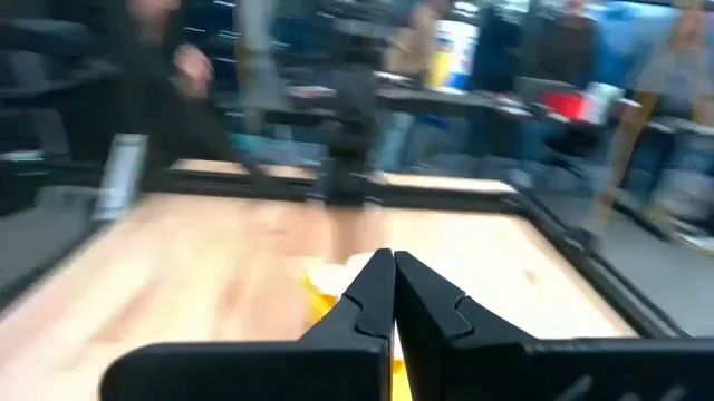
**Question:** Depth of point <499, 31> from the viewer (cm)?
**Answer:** 310 centimetres

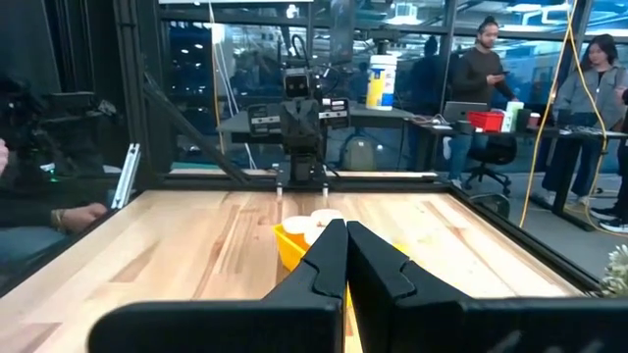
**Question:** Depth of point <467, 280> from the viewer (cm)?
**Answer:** 44 centimetres

